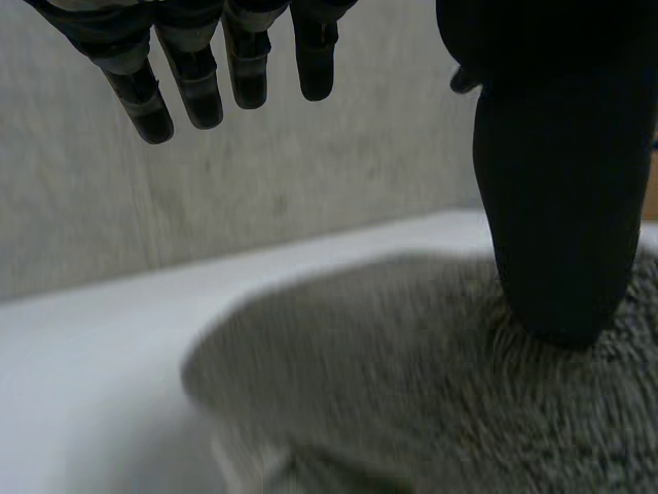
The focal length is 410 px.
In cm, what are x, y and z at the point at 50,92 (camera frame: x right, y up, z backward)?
(-34.8, 19.7, -49.9)

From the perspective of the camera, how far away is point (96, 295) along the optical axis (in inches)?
20.05

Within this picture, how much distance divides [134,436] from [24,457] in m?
0.061

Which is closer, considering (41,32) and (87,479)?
(87,479)

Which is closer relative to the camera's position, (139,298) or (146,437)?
(146,437)

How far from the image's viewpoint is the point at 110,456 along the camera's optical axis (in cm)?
23.7

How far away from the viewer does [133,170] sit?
1.837 ft

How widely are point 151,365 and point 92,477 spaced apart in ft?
0.378

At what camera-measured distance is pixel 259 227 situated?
0.672 meters

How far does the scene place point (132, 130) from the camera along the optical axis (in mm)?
552

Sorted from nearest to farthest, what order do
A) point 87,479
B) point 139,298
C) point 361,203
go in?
1. point 87,479
2. point 139,298
3. point 361,203

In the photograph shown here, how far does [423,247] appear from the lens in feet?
2.030

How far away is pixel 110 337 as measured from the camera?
15.32 inches

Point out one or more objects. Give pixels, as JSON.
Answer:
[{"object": "towel", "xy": [410, 392]}]

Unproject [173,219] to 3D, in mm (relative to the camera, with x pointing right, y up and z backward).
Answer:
(-232, 46, -597)

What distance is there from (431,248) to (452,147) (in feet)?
1.232

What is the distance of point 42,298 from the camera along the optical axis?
0.511 metres

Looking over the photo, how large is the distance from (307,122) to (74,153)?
13.91 inches
